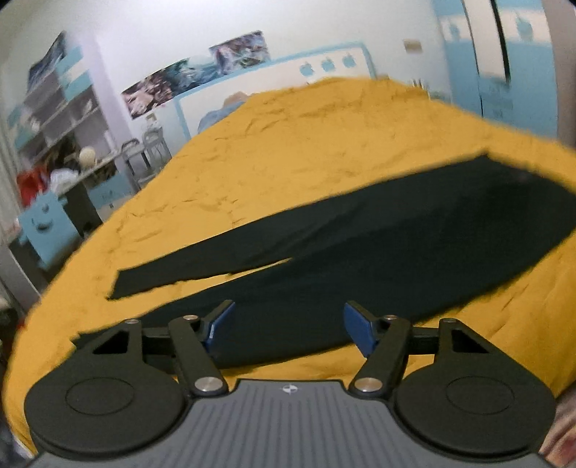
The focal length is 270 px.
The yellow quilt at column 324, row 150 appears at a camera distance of 0.83 meters.
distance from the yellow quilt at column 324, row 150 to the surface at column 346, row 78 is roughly 1.05 meters
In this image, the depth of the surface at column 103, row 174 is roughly 1.70 meters.
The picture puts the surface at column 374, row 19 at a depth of 1.57 meters.
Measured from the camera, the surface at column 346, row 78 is 1.53 meters away.
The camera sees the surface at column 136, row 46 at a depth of 1.54 meters.
